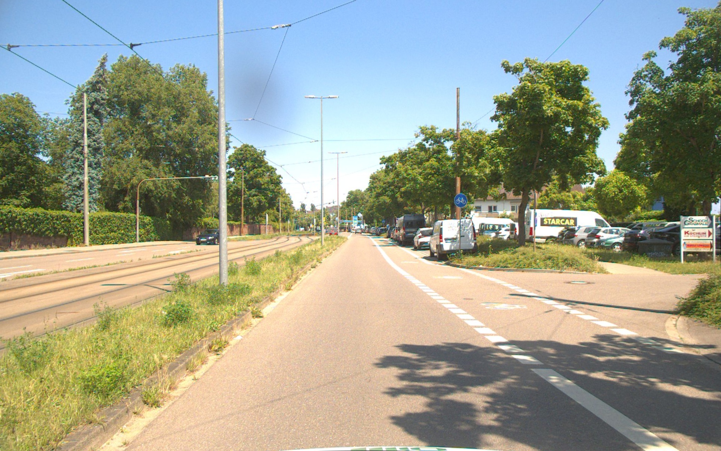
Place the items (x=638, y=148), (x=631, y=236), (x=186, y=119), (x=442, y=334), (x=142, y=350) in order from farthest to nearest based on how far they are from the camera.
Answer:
(x=186, y=119) > (x=631, y=236) > (x=638, y=148) > (x=442, y=334) > (x=142, y=350)

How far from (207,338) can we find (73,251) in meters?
32.2

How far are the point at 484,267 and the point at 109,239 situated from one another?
3561cm

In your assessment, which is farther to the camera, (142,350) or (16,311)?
(16,311)

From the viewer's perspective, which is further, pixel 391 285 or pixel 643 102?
pixel 643 102

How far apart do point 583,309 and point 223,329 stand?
23.2ft

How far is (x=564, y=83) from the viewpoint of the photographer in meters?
26.5

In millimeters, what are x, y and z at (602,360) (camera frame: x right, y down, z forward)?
(2855, 1598, 7322)

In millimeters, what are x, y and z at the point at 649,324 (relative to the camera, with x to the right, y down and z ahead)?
(4697, 1625, 10081)

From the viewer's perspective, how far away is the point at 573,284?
53.9ft

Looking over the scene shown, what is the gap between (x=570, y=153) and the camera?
82.8 ft

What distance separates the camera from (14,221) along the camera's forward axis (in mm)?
34749

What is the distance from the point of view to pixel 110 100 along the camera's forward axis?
60994 mm

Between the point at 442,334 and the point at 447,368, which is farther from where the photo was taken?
the point at 442,334

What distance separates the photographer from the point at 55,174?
53762 mm

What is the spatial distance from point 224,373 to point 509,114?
66.6ft

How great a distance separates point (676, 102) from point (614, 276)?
8.53m

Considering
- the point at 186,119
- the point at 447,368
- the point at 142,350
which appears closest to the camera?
the point at 142,350

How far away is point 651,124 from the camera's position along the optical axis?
24.3m

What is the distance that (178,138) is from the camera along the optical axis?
192 ft

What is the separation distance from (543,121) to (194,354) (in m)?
20.4

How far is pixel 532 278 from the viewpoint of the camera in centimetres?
1835

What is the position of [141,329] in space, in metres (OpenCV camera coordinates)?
(-2.95, 1.33, 7.93)
